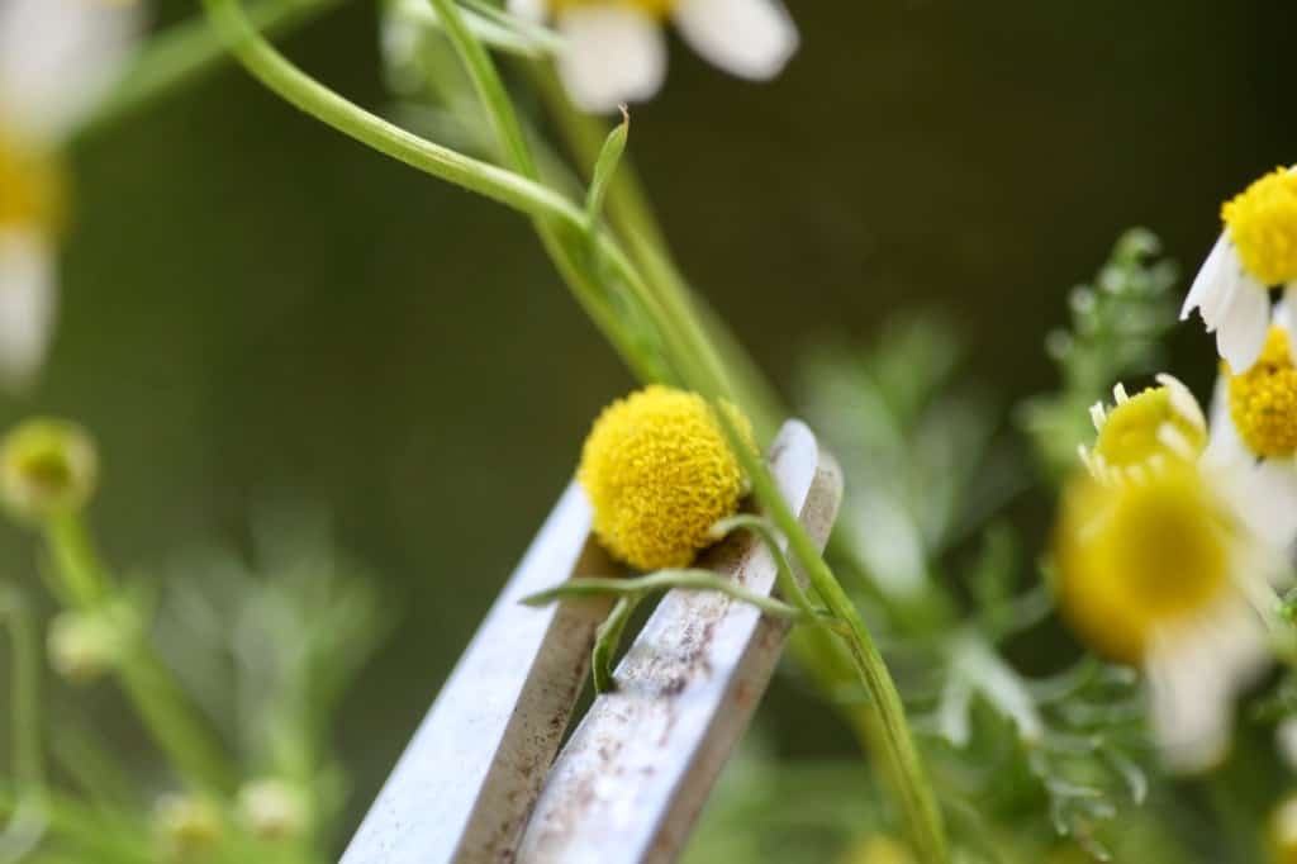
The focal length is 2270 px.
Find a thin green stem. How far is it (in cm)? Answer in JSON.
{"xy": [860, 658], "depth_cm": 11.0}
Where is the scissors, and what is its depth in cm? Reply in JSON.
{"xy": [622, 732], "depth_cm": 11.0}
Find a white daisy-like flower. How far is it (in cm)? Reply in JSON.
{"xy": [1169, 568], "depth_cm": 9.9}
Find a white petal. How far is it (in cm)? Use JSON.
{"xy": [1202, 684], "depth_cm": 10.0}
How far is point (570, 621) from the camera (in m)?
0.12
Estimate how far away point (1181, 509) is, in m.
0.10
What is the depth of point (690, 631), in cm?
11.1
